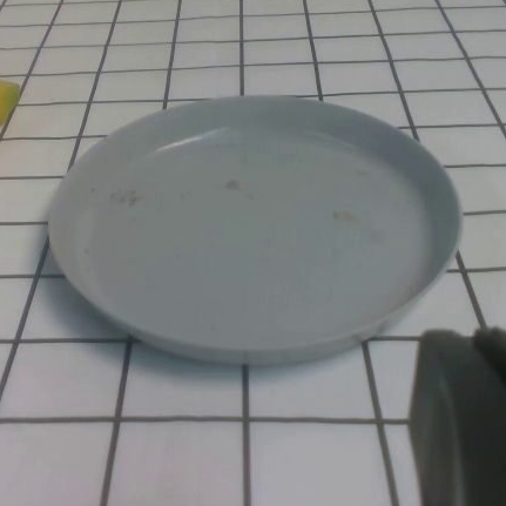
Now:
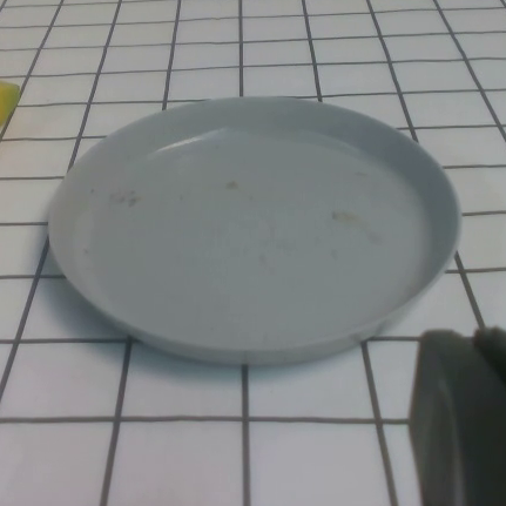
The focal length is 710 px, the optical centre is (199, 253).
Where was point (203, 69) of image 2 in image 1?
[204, 68]
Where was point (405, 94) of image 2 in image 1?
[406, 93]
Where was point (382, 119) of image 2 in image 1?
[383, 118]
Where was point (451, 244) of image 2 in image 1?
[452, 244]
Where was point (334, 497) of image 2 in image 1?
[334, 497]
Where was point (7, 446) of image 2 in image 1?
[7, 447]
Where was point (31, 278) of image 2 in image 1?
[30, 278]
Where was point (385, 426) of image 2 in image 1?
[386, 426]
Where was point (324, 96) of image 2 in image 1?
[325, 95]
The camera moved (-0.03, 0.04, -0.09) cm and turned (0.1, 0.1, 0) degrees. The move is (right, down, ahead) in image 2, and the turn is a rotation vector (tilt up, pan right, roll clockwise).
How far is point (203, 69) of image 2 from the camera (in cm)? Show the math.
Same point in image 1: (204, 68)
Lens distortion: small
Corrected for the turn = (204, 68) rotated by (-0.1, -0.1, 0) degrees = (203, 69)
Parallax in x = 203 - 203 = 0 px, too small to triangulate
Depth ≈ 47.3 cm
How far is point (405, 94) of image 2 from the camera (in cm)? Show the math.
Same point in image 1: (406, 93)
Lens distortion: small
Corrected for the turn = (406, 93) rotated by (-0.1, -0.1, 0) degrees = (405, 94)
Parallax in x = 405 - 405 = 0 px, too small to triangulate
Depth ≈ 43.4 cm
